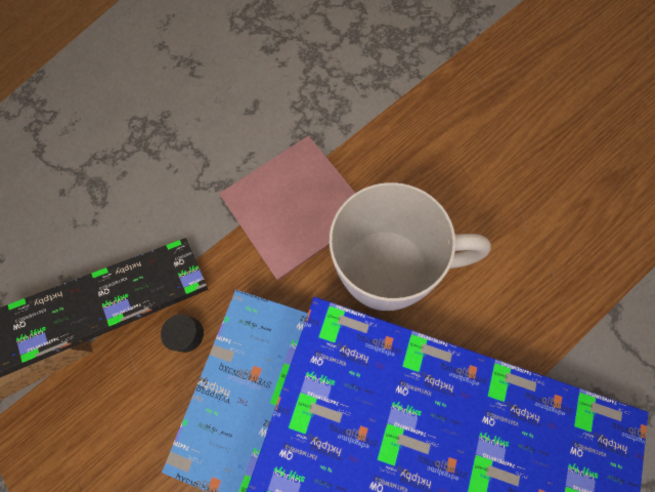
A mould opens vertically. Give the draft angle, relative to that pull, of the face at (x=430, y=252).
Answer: 7°
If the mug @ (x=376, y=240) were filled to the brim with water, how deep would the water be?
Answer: 6.7 cm
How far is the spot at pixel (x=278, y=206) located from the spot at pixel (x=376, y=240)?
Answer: 8.1 cm
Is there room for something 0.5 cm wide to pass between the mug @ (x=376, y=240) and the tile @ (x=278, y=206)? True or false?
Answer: True
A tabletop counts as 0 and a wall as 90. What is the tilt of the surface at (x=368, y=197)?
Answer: 88°
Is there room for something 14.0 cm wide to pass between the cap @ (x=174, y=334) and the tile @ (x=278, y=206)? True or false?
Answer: False
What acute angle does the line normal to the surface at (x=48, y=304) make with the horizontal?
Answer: 76°
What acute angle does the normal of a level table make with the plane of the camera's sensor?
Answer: 71°
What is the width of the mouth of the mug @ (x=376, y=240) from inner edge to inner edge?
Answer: 6.9 cm
